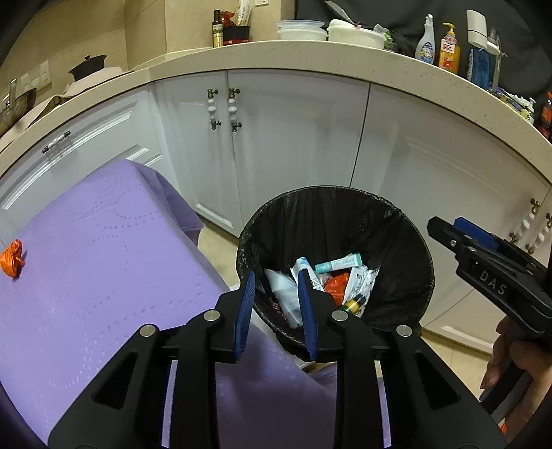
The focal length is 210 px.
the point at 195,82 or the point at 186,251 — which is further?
the point at 195,82

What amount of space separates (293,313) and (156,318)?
210 mm

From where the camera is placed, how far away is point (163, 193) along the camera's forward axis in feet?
1.310

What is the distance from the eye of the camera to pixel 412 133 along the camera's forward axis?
294mm

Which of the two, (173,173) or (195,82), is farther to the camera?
(173,173)

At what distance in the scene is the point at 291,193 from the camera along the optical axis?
340 mm

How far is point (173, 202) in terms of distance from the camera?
0.473m

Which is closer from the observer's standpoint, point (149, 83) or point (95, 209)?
point (95, 209)

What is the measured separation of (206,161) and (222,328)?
2.281 feet

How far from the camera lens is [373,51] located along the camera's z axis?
222mm

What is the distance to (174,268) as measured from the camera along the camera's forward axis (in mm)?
158

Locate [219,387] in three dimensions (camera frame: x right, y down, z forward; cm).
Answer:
(-3.5, 9.8, 9.6)

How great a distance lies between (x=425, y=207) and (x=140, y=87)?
93.4cm

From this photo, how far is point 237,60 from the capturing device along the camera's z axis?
1.174 ft

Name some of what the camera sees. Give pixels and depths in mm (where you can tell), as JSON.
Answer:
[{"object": "purple table", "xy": [103, 262], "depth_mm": 153}, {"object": "orange wad", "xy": [12, 259]}]

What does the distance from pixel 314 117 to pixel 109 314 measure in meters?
0.448

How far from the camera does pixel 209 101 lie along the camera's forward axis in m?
0.464

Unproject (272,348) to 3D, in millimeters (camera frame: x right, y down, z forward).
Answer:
(-3, 81, 122)
